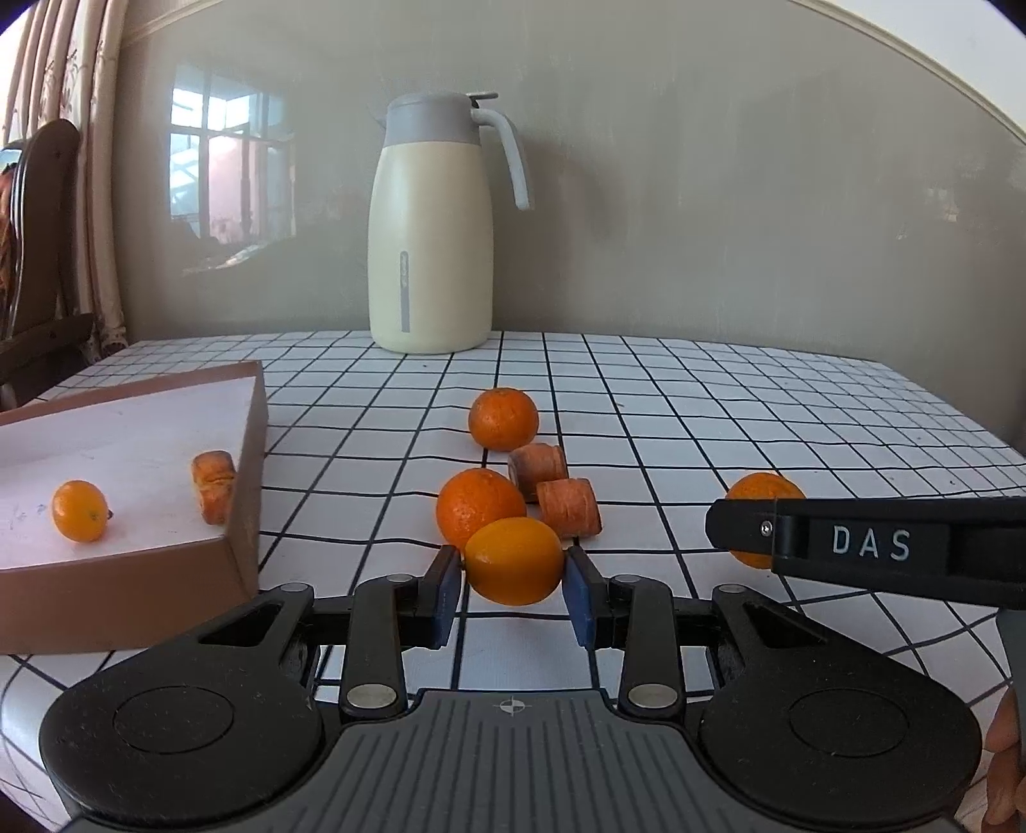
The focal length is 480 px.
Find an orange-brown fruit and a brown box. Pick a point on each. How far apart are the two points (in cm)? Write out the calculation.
Orange-brown fruit: pixel (504, 414), depth ≈ 27.8 cm
Brown box: pixel (129, 605), depth ≈ 12.5 cm
Difference in the image plane ≈ 15.3 cm
Depth difference = 27.8 - 12.5 = 15.3 cm
Straight-line distance = √(difference in the image plane² + depth difference²) = √(15.3² + 15.3²) = 21.6 cm
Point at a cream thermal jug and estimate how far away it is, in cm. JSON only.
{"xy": [429, 229], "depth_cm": 41.9}
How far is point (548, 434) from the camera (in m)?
0.319
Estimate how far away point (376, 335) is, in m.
0.480
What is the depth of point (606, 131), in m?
0.484
